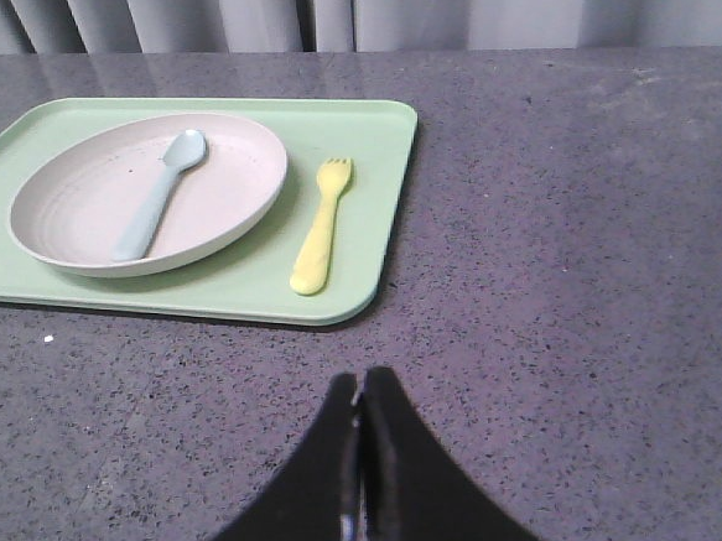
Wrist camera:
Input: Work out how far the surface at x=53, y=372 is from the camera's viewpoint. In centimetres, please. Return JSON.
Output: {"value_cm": 35.2}
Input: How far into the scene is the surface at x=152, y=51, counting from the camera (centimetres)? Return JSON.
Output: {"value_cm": 71.3}
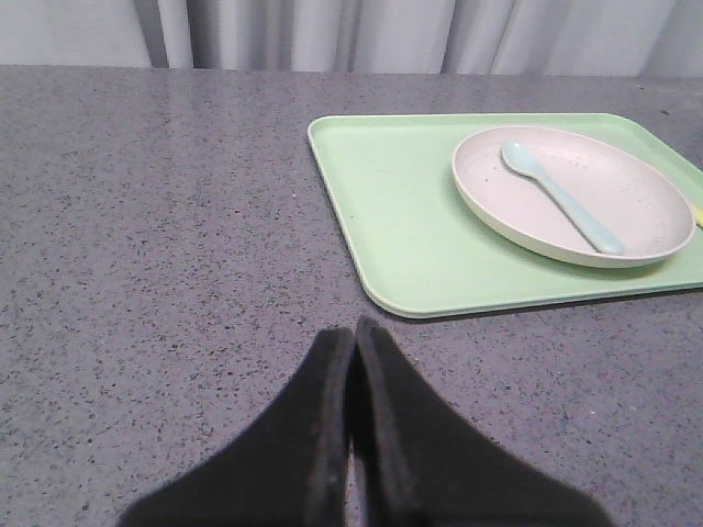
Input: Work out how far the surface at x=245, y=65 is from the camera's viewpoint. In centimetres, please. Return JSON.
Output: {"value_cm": 64.2}
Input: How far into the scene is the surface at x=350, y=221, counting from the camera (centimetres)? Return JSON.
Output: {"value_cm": 42.7}
